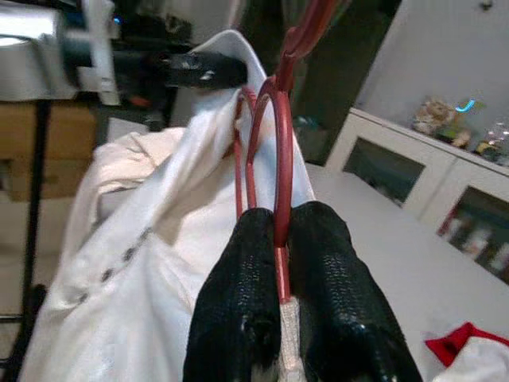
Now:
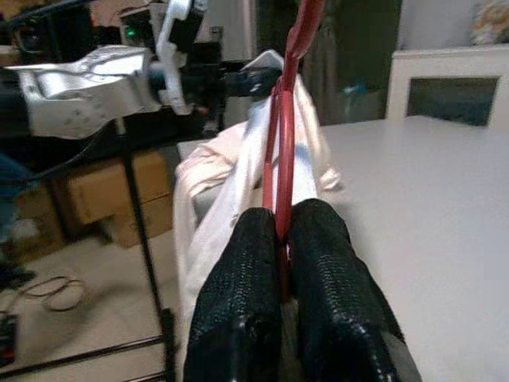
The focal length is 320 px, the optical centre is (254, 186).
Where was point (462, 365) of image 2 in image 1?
out of view
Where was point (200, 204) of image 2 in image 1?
[104, 205]
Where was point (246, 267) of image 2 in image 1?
on the gripper
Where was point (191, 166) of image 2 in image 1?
[112, 156]
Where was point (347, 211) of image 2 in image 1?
hidden
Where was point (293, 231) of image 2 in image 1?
on the gripper
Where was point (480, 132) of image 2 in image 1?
[397, 209]
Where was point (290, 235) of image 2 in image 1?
on the gripper
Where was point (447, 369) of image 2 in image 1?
out of view
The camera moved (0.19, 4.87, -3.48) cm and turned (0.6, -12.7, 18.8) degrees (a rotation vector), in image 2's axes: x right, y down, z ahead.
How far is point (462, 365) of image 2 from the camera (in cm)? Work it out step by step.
Same point in image 1: out of view, so can't triangulate
Depth by eye: about 20.7 cm
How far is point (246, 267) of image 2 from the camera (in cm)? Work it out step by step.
Same point in image 1: it moves with the camera, so can't triangulate
Depth by eye: about 6.5 cm
